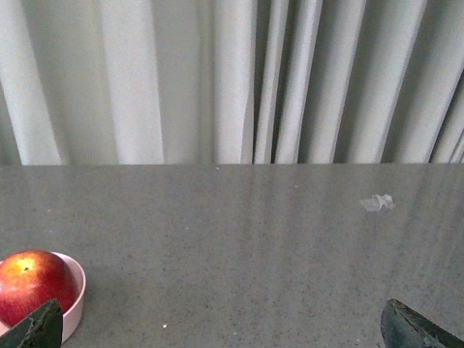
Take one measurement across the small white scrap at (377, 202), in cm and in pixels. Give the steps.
Real size ~ 5.0 cm
Edges: (360, 202), (392, 202)
Size in pixels = 392 - 360 = 32 px
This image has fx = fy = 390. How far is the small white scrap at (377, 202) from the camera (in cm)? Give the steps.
Depth = focal length * real size / size in pixels = 390 * 5.0 / 32 = 60.9 cm
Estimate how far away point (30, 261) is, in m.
0.36
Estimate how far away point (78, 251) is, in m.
0.49
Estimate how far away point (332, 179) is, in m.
0.66
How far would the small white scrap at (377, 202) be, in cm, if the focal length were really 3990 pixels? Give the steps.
Depth = focal length * real size / size in pixels = 3990 * 5.0 / 32 = 623.4 cm
